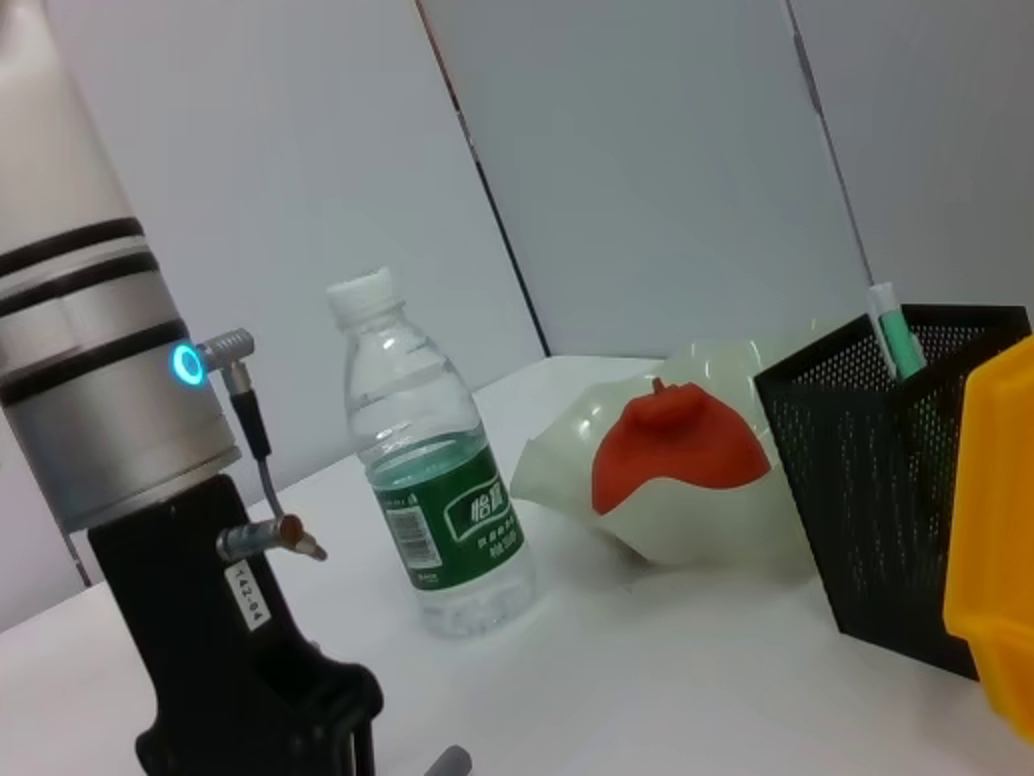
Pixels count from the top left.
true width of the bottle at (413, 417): 5.8 cm.
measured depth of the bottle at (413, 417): 56.2 cm.
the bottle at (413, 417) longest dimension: 17.6 cm.
